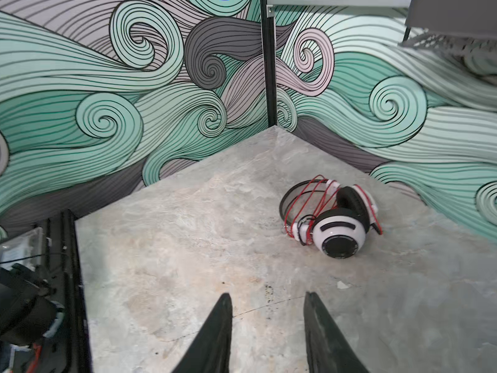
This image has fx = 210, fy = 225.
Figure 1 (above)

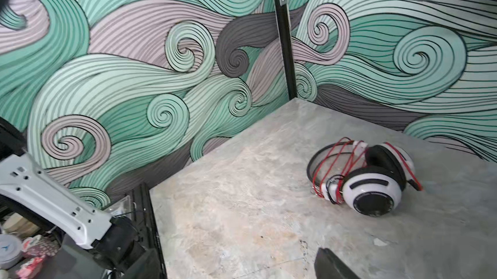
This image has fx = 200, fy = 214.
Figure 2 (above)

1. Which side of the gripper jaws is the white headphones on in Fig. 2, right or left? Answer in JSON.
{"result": "right"}
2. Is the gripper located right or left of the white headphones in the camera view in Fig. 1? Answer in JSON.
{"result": "left"}
